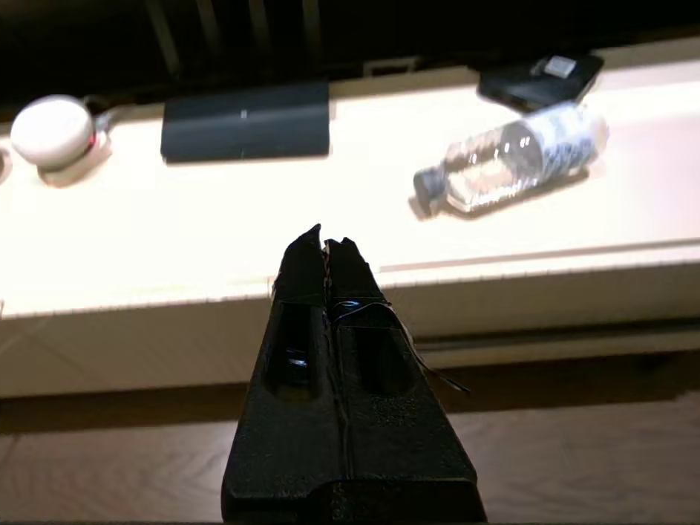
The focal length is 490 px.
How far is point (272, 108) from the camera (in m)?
0.606
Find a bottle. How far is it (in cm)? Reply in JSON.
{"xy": [522, 156], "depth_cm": 51.4}
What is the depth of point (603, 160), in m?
0.544
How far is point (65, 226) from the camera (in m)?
0.591
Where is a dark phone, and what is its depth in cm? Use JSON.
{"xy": [532, 85], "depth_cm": 57.9}
